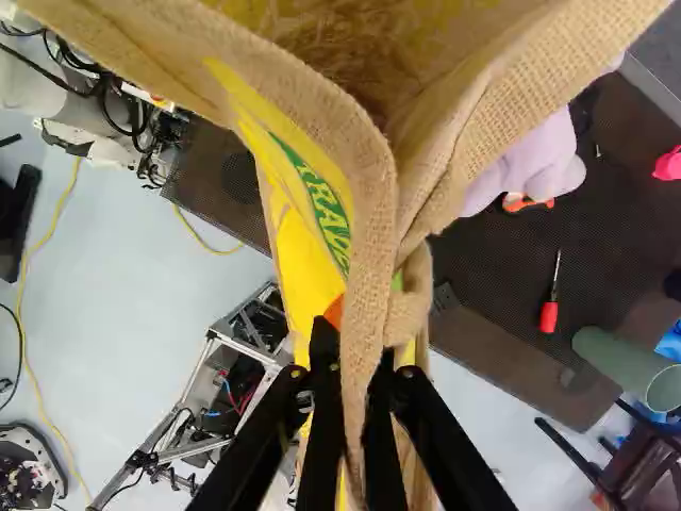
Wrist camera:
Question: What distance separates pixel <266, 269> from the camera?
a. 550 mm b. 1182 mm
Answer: b

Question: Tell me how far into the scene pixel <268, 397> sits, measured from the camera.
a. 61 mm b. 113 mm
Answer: b

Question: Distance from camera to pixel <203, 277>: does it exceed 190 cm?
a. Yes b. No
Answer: b

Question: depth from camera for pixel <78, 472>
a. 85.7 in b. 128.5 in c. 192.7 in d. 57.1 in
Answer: d

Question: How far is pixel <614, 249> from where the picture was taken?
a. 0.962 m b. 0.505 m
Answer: b

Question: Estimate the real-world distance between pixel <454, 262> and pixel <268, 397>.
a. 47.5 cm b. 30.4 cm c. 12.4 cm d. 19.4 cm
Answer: a

